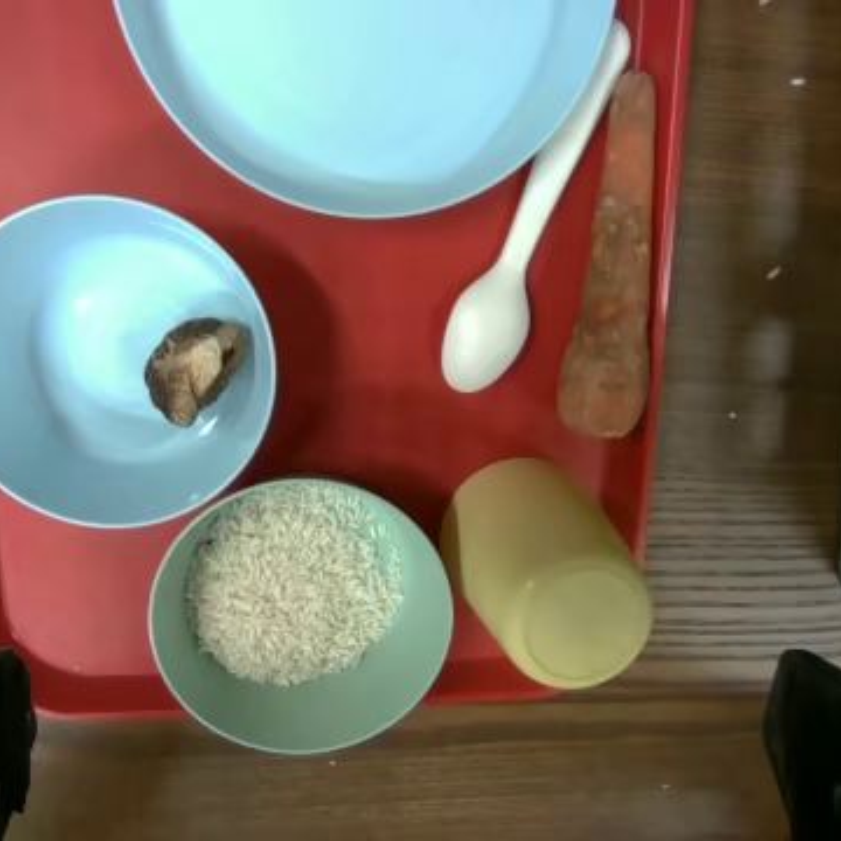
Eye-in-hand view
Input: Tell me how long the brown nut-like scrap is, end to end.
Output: roughly 1.7 inches
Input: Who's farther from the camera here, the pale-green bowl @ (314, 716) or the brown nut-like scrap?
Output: the pale-green bowl
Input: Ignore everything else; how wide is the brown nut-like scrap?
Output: roughly 1.2 inches
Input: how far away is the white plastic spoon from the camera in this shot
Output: roughly 12.4 inches
